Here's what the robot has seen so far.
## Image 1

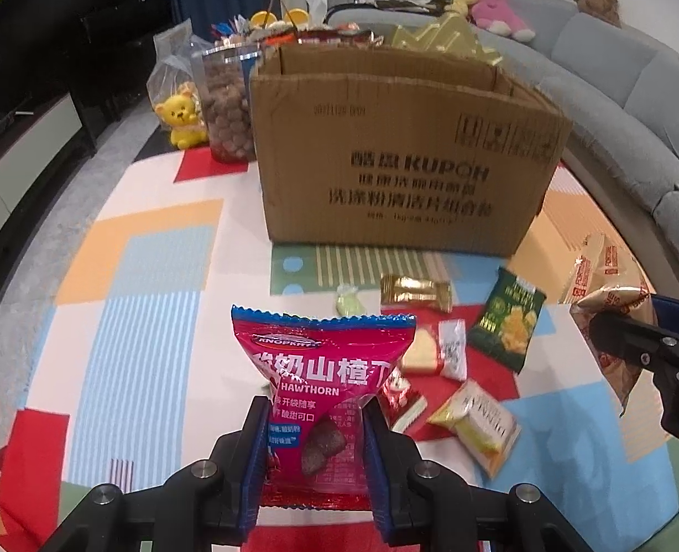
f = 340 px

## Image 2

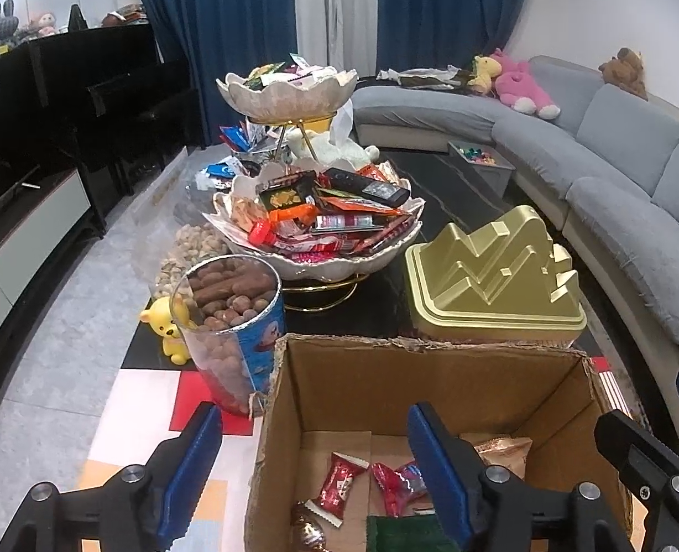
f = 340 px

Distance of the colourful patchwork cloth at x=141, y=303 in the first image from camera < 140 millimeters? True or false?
false
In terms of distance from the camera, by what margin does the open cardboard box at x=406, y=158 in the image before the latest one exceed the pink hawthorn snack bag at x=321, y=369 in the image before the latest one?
about 134 millimeters
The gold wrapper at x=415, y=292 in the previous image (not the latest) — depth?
about 262 millimeters
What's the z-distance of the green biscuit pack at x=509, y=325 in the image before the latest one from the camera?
about 244 millimeters
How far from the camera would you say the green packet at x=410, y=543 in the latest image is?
about 208 millimeters
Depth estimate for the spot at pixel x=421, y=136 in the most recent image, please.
about 1668 millimeters
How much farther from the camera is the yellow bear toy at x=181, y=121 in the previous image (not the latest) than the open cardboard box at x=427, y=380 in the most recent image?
170 millimeters
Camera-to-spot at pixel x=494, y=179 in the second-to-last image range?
about 235 millimeters
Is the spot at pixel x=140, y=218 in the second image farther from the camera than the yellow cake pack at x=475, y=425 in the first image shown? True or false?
true
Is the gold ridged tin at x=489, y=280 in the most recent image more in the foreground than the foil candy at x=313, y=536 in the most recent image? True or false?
false
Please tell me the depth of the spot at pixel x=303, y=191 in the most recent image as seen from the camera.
about 475 millimeters
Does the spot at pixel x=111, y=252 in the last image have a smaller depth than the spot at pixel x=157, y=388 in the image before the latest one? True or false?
false
